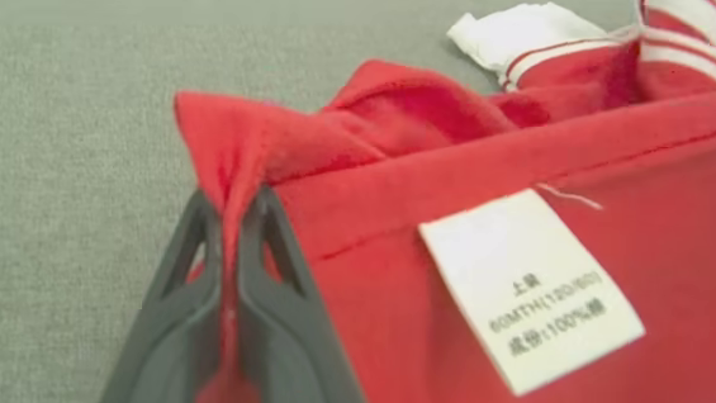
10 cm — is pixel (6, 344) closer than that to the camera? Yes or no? No
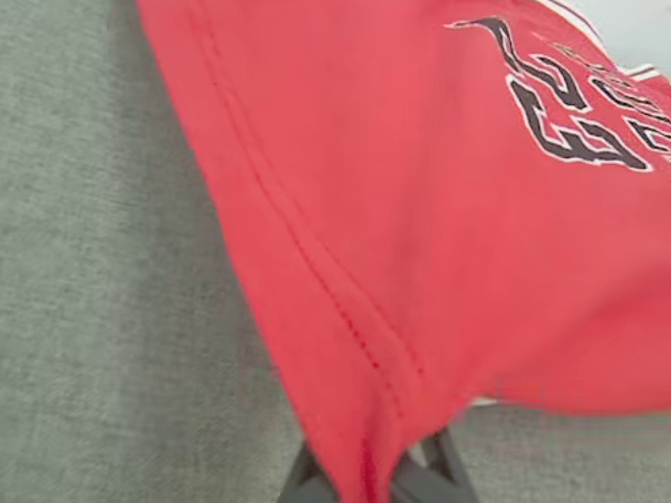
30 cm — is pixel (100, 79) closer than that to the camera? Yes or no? Yes
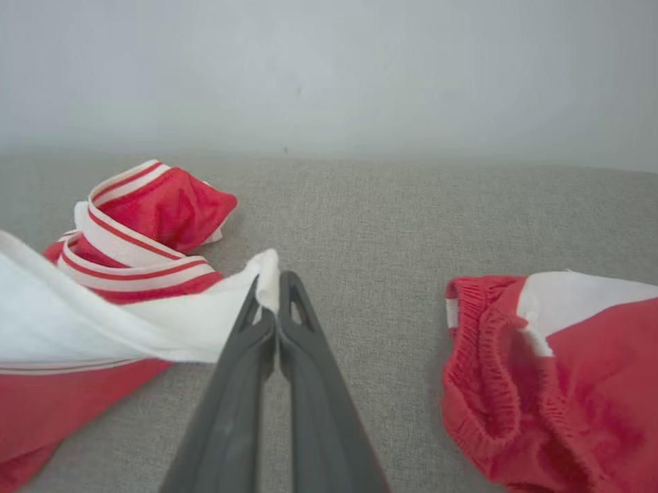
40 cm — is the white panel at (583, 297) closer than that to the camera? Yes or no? Yes
